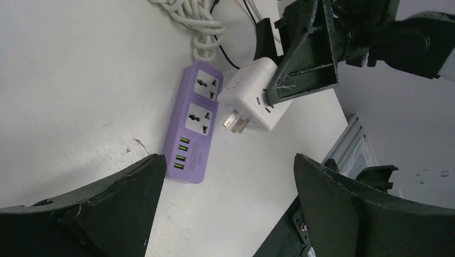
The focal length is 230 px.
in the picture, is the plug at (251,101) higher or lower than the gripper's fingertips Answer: Higher.
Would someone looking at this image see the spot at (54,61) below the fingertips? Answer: No.
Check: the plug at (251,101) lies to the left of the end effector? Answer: No.
